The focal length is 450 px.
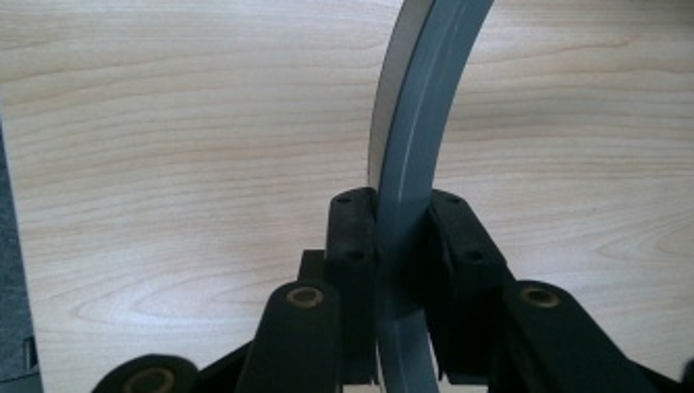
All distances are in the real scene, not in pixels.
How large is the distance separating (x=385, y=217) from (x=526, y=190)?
207mm

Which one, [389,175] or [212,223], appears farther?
[212,223]

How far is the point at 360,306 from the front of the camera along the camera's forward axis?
0.257ft

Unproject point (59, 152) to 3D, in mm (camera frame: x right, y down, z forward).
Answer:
(-139, -21, 217)

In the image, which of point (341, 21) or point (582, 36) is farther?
point (582, 36)

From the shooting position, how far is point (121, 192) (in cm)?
22.5

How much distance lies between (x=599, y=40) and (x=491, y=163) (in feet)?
0.331

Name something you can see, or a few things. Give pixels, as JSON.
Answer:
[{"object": "grey band", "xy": [418, 161]}]

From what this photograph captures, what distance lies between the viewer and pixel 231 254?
24.0 centimetres

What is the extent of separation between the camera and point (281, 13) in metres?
0.232

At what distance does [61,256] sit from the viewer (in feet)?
0.731

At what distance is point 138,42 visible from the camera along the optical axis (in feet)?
0.721

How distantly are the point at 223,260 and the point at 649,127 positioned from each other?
0.274 m

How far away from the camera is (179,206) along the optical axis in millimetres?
232

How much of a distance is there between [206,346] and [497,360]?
20.1 centimetres

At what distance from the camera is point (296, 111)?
0.239 meters

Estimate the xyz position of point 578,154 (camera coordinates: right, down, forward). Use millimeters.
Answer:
(143, -26, 277)
